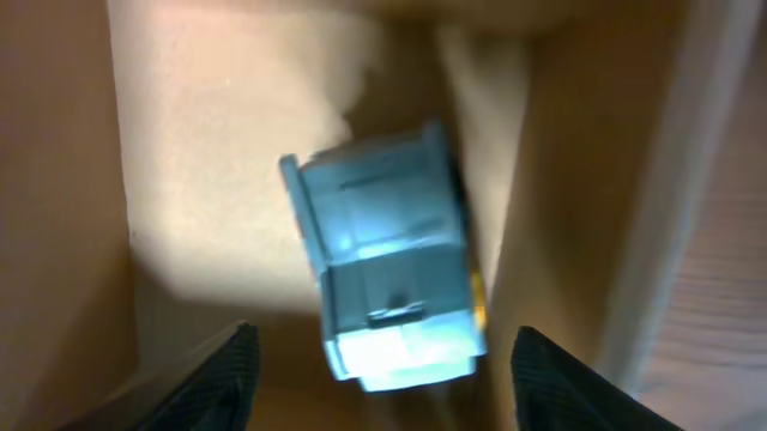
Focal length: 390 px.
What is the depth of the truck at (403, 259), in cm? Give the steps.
Actual size ≈ 4.8 cm
Edges: (316, 280), (469, 244)
Apparent size = √((469 − 316)² + (280 − 244)²) = 157 px
Distance = focal length × actual size ÷ apparent size = 390 × 4.8 ÷ 157 = 11.9 cm
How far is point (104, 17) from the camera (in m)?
0.162
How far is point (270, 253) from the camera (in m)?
0.191
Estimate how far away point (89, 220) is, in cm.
16.3
